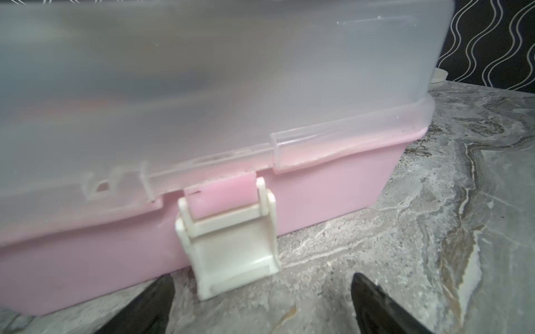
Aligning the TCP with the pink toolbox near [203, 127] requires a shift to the left.
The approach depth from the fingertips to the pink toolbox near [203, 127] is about 1 cm.
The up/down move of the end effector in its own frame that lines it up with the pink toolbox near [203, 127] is 7 cm up.
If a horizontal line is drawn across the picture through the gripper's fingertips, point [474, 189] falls above it.
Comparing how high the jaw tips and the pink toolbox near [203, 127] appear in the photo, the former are lower.
